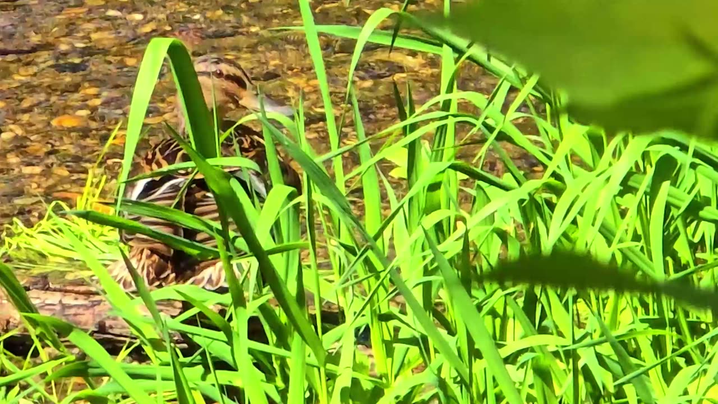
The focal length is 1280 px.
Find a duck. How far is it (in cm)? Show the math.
Location: (194, 188)
Endpoints: (133, 291), (248, 76)
Apparent span = √((248 - 133)² + (291 - 76)²) = 244 px
Physical span ≈ 24.0 cm
Distance from the camera = focal length × physical span / apparent span = 1280 × 24.0 / 244 = 125.9 cm
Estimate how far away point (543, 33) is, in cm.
50.8
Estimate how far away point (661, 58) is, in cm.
50.9
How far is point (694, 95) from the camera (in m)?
0.511
